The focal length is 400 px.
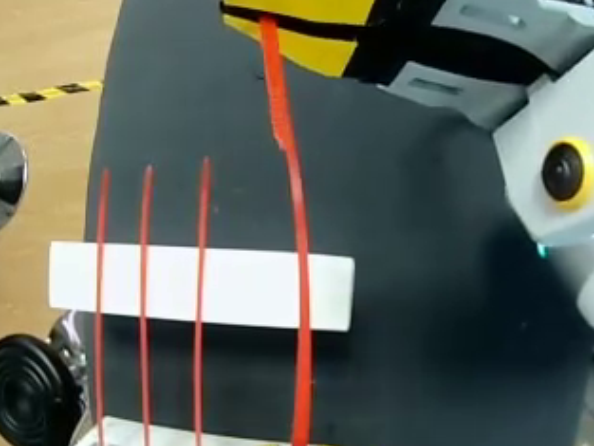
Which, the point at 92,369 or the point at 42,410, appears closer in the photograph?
the point at 92,369

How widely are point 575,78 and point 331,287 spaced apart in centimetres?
25.3

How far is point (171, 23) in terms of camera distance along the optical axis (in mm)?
462

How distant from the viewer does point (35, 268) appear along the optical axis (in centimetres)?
118.6

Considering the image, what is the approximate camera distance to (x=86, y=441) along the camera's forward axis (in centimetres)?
33.8

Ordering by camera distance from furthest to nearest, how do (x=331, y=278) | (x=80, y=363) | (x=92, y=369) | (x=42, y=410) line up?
(x=80, y=363)
(x=42, y=410)
(x=92, y=369)
(x=331, y=278)

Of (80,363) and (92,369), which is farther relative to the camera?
(80,363)

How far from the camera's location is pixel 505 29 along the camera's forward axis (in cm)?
11.6

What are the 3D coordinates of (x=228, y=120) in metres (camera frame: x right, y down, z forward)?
(-0.078, -0.120, 0.452)

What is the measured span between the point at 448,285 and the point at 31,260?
133.7cm

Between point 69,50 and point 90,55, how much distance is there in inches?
4.49

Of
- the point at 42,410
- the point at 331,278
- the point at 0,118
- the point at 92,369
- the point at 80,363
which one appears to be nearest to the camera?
the point at 331,278

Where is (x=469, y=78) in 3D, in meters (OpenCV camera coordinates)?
(0.069, -0.060, 0.145)

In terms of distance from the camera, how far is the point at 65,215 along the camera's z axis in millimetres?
1205

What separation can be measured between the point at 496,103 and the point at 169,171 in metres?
0.369

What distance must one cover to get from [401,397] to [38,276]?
4.165ft

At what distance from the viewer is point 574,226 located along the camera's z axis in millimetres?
123

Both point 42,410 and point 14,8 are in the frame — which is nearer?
point 42,410

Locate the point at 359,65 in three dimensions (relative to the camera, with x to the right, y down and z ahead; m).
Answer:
(0.023, -0.059, 0.141)

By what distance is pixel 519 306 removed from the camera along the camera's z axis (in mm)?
446

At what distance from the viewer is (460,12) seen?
111mm

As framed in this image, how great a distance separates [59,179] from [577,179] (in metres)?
1.438

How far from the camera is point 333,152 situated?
1.489 feet
